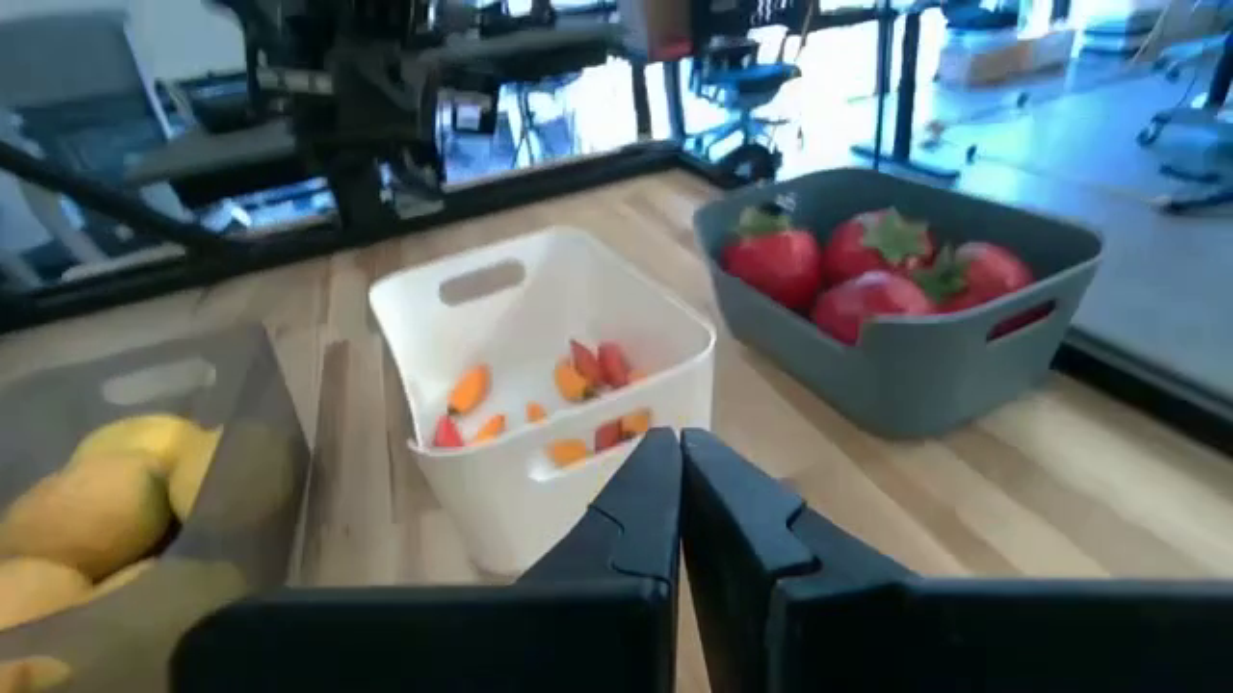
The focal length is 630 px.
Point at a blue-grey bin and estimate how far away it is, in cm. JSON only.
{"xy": [927, 374], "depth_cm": 28.4}
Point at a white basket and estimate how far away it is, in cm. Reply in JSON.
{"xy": [494, 307], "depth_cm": 41.4}
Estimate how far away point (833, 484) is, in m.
0.301
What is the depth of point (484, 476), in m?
0.237
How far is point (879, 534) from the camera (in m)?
0.273
